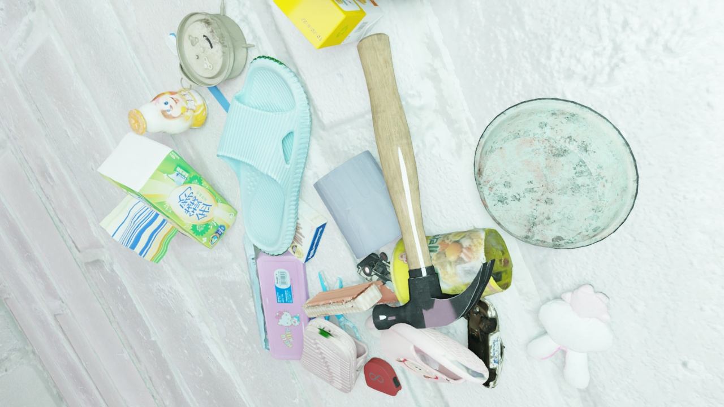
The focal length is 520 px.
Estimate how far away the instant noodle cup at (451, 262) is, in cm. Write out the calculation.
Opposite edges: (390, 271), (512, 260)
Real size ~ 13.5 cm
Size in the image = sqrt((512 - 390)**2 + (271 - 260)**2) = 122 px
Depth = focal length * real size / size in the image = 520 * 13.5 / 122 = 57.5 cm
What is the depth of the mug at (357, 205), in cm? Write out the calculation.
Opposite edges: (339, 165), (386, 245)
Real size ~ 11.3 cm
Size in the image = sqrt((386 - 339)**2 + (245 - 165)**2) = 93 px
Depth = focal length * real size / size in the image = 520 * 11.3 / 93 = 63.2 cm
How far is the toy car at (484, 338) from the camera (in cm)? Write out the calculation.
Opposite edges: (477, 302), (494, 387)
Real size ~ 10.3 cm
Size in the image = sqrt((494 - 477)**2 + (387 - 302)**2) = 87 px
Depth = focal length * real size / size in the image = 520 * 10.3 / 87 = 61.6 cm
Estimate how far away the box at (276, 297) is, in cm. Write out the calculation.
Opposite edges: (244, 235), (299, 359)
Real size ~ 22.2 cm
Size in the image = sqrt((299 - 244)**2 + (359 - 235)**2) = 136 px
Depth = focal length * real size / size in the image = 520 * 22.2 / 136 = 84.9 cm
